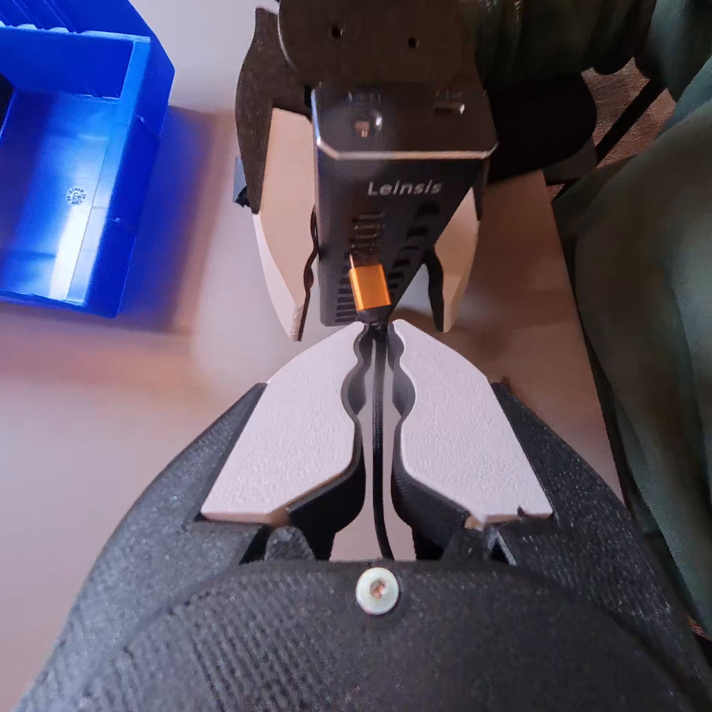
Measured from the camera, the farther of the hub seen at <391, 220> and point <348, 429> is the hub seen at <391, 220>.
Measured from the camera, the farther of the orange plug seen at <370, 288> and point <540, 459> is the orange plug seen at <370, 288>.
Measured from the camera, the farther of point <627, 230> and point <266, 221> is point <627, 230>.
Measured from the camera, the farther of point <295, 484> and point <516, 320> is point <516, 320>.
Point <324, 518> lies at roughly 7.1 centimetres from the camera.
